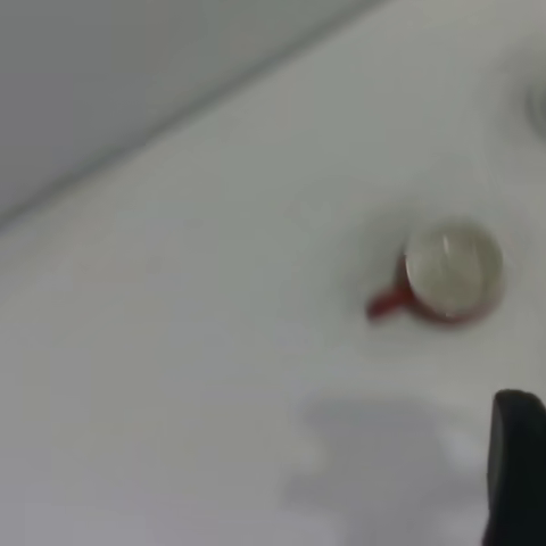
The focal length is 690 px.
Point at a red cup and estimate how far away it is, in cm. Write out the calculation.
Position in the image: (448, 281)
Endpoints: (435, 226), (435, 320)
Apparent size = 320 - 226 = 94 px
True size ~ 8.2 cm
Depth = focal length * true size / apparent size = 690 * 8.2 / 94 = 60.2 cm
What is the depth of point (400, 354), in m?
0.606
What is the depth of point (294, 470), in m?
0.587
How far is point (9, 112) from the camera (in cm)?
54.2
